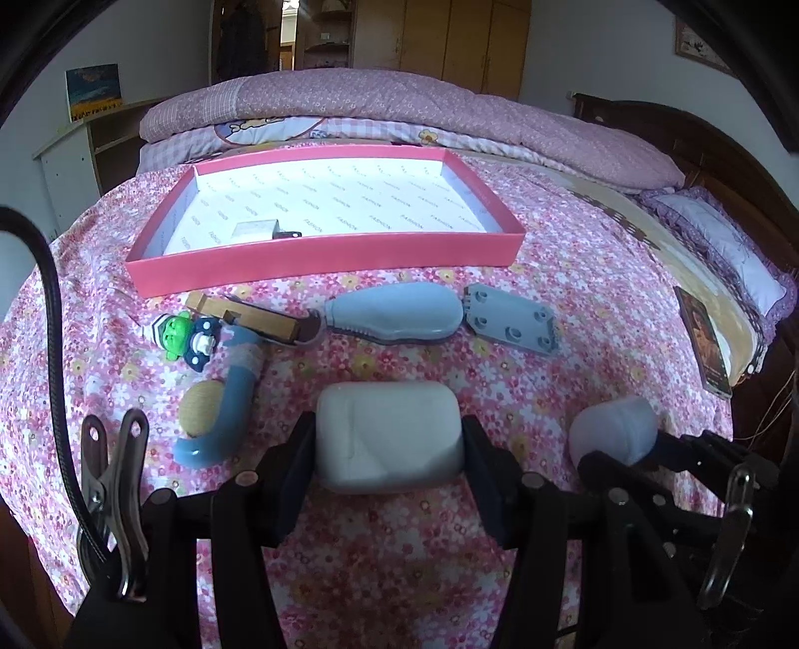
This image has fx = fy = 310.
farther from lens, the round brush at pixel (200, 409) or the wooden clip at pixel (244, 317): wooden clip
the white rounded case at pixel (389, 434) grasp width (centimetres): 5.2
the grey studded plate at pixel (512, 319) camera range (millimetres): 184
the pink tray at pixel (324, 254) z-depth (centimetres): 17.7
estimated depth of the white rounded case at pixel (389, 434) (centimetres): 10.1
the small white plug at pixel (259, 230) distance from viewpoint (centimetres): 17.1
